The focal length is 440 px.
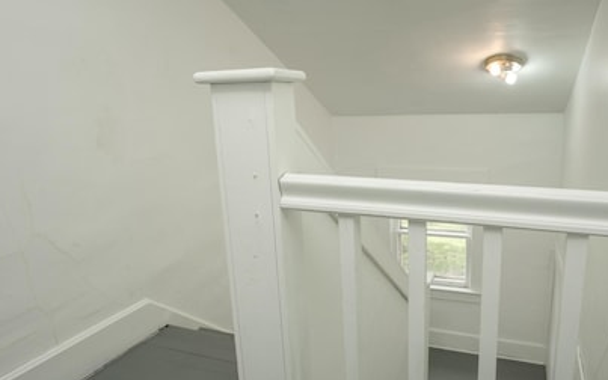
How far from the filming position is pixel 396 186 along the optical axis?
0.82 metres

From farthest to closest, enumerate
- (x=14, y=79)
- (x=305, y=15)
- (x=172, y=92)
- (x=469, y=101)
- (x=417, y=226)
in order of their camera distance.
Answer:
1. (x=469, y=101)
2. (x=305, y=15)
3. (x=172, y=92)
4. (x=14, y=79)
5. (x=417, y=226)

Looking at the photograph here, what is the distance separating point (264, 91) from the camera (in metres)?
0.88

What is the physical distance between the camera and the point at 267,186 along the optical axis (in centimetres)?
92

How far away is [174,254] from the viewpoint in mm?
1951

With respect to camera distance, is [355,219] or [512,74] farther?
[512,74]

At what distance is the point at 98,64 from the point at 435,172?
2788 millimetres

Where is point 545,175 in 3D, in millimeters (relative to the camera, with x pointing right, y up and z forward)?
(1922, 109, 3351)

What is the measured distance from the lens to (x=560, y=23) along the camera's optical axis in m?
2.02

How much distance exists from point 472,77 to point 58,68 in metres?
2.31

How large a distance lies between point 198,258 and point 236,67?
3.47 ft

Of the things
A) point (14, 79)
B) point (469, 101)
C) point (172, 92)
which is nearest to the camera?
point (14, 79)

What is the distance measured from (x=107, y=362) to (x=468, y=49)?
2288mm

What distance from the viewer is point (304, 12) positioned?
7.68 ft

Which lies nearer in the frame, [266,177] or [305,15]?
[266,177]

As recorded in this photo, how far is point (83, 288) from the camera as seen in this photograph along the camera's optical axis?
156 cm

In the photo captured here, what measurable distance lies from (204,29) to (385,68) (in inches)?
46.4

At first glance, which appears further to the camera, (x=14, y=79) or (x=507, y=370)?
(x=507, y=370)

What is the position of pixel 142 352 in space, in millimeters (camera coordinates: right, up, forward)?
(-607, -619, 1661)

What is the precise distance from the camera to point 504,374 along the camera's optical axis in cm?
350

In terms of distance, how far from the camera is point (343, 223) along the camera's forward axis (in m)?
0.91

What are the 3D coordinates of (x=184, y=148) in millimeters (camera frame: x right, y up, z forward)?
(-533, 180, 2058)

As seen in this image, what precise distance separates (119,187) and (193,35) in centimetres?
86
